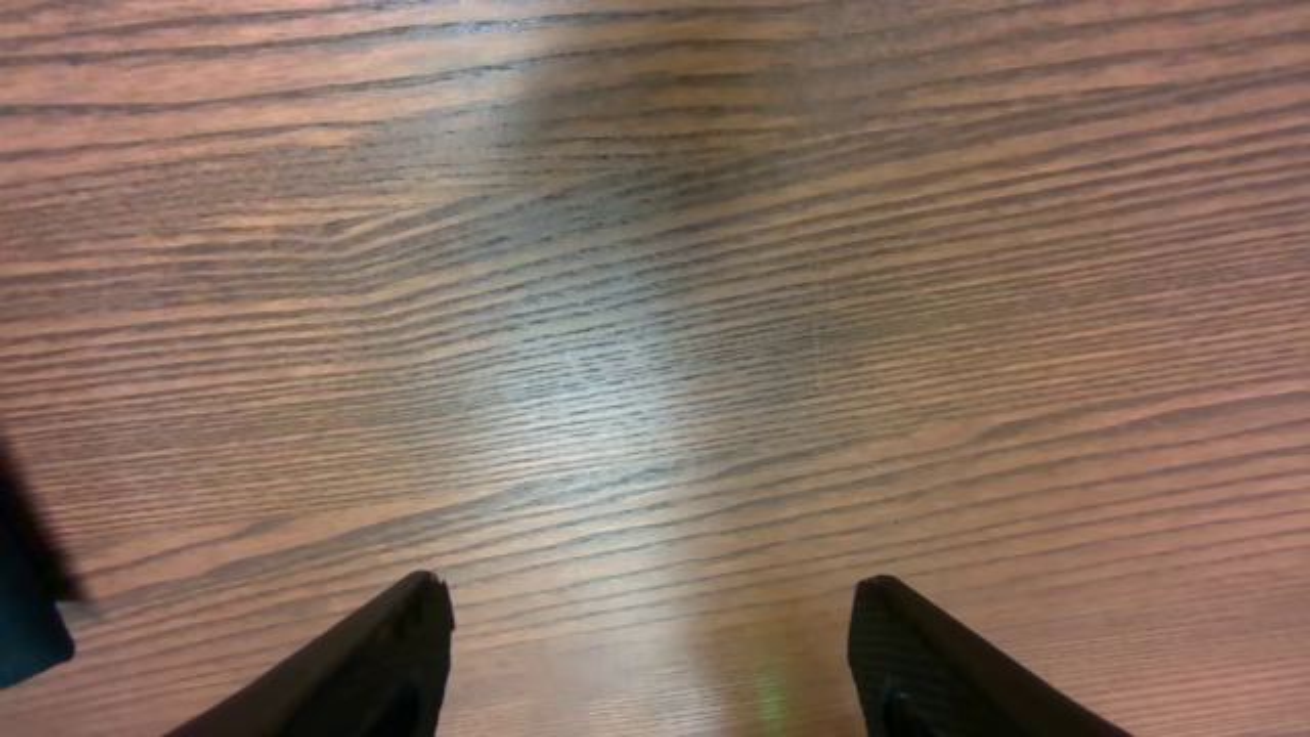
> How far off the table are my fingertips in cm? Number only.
9.4
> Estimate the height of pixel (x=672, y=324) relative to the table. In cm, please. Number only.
0.0
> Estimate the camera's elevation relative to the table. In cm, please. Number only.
15.5
